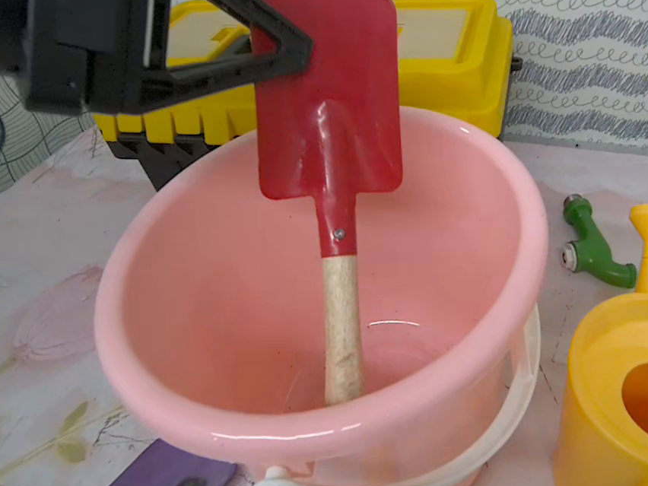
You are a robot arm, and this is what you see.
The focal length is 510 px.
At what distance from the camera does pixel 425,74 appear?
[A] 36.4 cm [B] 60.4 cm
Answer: A
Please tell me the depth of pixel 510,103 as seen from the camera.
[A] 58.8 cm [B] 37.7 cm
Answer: A
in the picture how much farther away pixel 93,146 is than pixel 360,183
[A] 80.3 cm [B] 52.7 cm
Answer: B
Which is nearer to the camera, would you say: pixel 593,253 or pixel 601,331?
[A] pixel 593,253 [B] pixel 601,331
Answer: B
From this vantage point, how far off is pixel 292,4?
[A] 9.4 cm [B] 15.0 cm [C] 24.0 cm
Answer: C
